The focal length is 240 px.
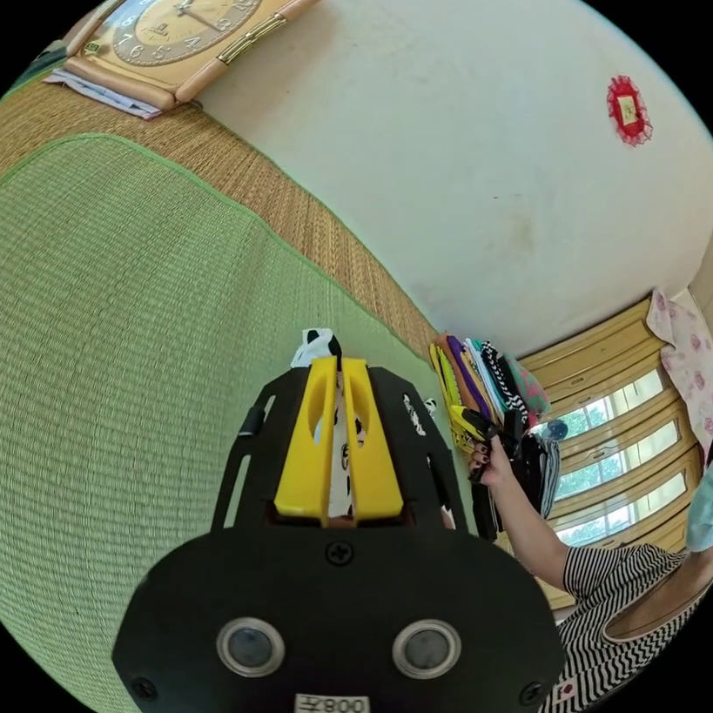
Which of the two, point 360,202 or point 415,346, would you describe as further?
point 415,346

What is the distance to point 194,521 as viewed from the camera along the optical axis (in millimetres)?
113

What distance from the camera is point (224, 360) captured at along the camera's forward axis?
0.595 feet

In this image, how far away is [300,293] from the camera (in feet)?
0.993

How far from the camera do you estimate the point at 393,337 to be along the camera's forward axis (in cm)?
53.0

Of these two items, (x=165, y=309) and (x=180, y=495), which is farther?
(x=165, y=309)

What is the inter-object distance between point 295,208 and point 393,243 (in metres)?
0.307

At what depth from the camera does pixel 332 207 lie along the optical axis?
48.9cm

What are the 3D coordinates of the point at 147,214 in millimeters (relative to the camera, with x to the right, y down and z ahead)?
(-187, -134, 150)

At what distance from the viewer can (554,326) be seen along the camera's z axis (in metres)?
1.128

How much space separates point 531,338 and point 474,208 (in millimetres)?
1018

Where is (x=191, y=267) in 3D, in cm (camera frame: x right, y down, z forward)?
(-14.5, -8.1, 18.0)

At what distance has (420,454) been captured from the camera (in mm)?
75

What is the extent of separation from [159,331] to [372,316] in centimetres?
37.5

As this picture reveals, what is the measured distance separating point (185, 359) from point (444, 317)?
924 millimetres

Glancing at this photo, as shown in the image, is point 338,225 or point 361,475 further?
point 338,225

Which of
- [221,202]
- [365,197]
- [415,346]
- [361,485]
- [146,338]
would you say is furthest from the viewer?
[415,346]

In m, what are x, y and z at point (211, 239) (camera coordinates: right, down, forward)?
(-0.145, -0.121, 0.206)

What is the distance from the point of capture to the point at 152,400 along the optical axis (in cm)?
12.3

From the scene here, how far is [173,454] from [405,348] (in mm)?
507

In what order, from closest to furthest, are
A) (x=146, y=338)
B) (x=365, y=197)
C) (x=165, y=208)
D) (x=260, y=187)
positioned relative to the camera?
(x=146, y=338) < (x=165, y=208) < (x=260, y=187) < (x=365, y=197)

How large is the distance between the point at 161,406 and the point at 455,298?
2.926 ft

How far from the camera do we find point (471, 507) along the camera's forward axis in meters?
0.608
